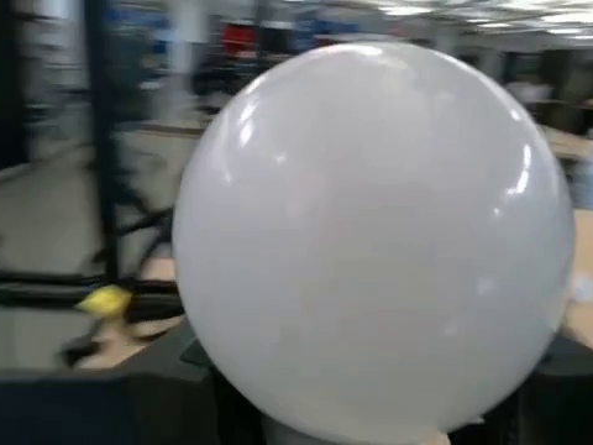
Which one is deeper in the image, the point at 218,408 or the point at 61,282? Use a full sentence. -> Seen from the camera, of the point at 61,282 and the point at 218,408 the further one is the point at 61,282.
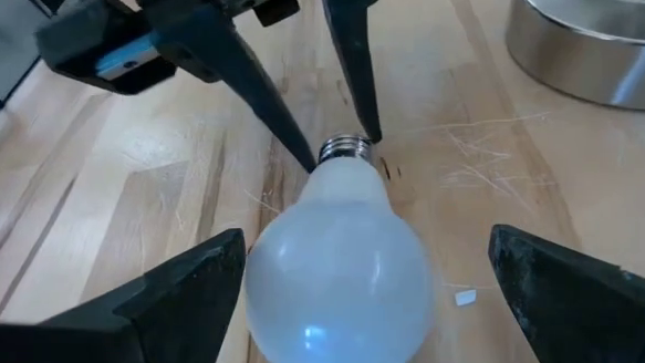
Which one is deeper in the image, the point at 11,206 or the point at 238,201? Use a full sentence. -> Seen from the camera, of the point at 238,201 and the point at 11,206 the further one is the point at 11,206.
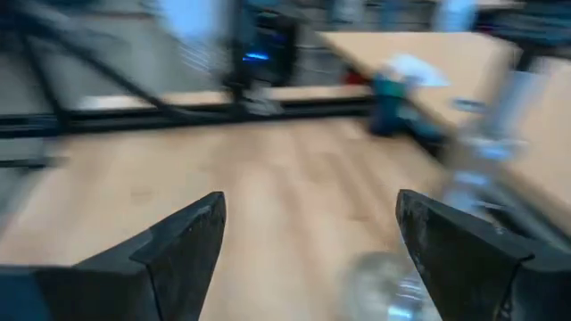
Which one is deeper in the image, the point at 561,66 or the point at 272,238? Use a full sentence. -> Seen from the camera, of the point at 272,238 and the point at 561,66 the further one is the point at 561,66.
